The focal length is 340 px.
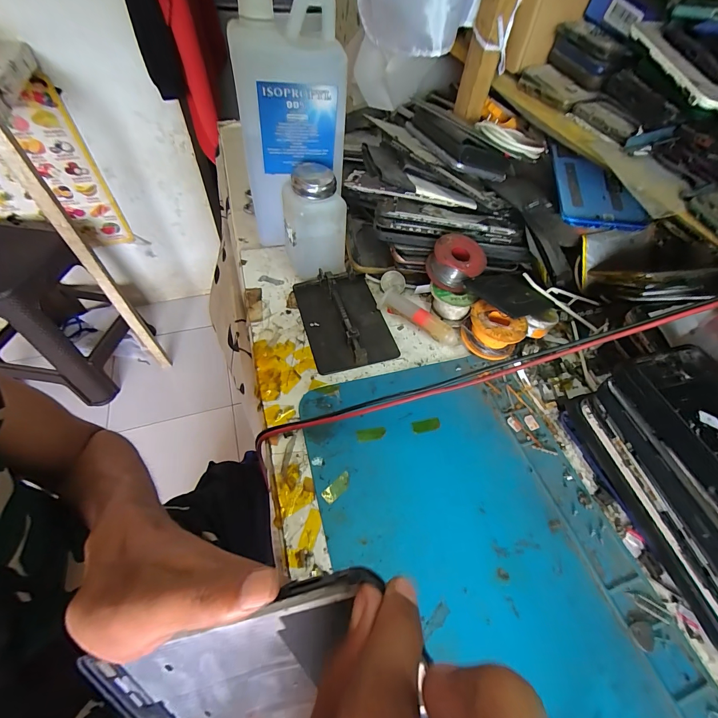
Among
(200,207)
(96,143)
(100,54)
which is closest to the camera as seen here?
(100,54)

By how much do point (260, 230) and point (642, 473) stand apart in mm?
434

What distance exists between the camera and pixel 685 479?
0.20m

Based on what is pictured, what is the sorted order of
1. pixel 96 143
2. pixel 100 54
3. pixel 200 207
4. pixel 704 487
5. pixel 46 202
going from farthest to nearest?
pixel 200 207 > pixel 96 143 > pixel 100 54 > pixel 46 202 > pixel 704 487

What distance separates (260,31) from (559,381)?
391mm

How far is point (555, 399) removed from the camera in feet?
1.01

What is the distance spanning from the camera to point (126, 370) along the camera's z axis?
4.609 ft

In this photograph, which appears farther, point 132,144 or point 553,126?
point 132,144

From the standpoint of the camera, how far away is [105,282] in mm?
1006

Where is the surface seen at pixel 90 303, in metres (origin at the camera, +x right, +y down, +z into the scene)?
(-1.132, -0.235, 1.429)

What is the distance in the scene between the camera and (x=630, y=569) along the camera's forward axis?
0.755ft

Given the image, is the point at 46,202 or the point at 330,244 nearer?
the point at 330,244

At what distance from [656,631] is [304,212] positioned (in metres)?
0.40

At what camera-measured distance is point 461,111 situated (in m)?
0.40

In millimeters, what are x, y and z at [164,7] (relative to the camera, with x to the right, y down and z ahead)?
(-591, -1069, 1033)

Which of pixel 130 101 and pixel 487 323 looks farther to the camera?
pixel 130 101

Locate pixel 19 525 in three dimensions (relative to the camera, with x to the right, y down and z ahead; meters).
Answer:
(-0.203, 0.100, 0.203)

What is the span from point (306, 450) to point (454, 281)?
21.4 cm

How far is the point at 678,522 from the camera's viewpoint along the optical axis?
0.21 metres

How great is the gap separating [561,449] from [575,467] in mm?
17

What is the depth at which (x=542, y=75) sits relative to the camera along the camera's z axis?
0.33 m

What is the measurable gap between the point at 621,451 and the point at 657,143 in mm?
244

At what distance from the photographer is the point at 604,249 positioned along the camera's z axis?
353 millimetres
